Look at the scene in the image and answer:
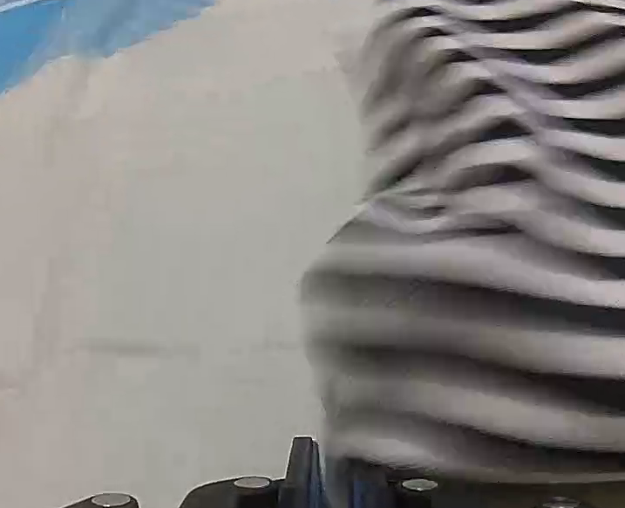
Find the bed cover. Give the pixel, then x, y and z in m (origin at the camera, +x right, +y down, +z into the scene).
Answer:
[6, 255], at (-0.126, -0.001, 0.248)

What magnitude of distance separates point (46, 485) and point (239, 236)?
0.109 metres

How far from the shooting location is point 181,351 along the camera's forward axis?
203mm

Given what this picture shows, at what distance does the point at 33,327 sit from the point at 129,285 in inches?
1.55

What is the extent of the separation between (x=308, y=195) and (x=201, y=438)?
10.0 centimetres

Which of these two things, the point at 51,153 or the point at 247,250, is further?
the point at 51,153

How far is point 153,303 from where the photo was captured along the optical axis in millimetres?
217

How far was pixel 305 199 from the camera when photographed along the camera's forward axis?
23.9 cm

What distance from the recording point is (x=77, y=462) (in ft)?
0.593

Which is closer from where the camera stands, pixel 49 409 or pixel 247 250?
pixel 49 409

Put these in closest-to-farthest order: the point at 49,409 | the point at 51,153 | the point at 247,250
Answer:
the point at 49,409
the point at 247,250
the point at 51,153

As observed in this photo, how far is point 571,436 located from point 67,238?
0.655ft

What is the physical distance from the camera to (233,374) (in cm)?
19.4

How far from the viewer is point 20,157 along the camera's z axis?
293 millimetres

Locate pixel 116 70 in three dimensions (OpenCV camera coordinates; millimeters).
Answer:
(-107, -100, 333)

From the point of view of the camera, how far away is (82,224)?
25.1 cm

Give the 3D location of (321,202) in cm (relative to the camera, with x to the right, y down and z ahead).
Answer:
(0.3, -1.9, 23.6)

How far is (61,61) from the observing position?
35.4 cm
